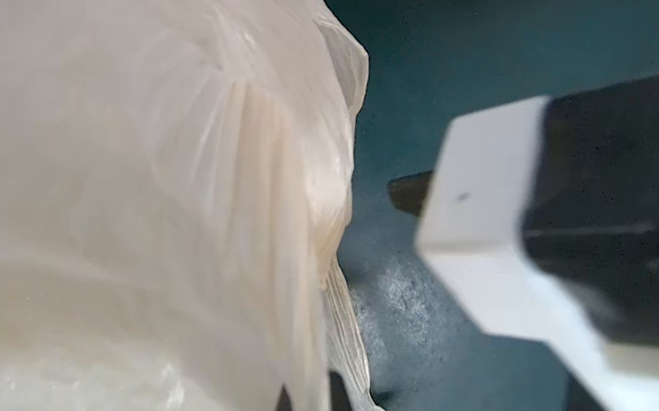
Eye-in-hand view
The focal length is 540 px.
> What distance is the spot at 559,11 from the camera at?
360 mm
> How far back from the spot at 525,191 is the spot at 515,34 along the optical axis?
257 mm
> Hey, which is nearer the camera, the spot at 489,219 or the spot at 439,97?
the spot at 489,219
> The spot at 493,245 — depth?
91 mm
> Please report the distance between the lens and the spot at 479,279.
95 mm
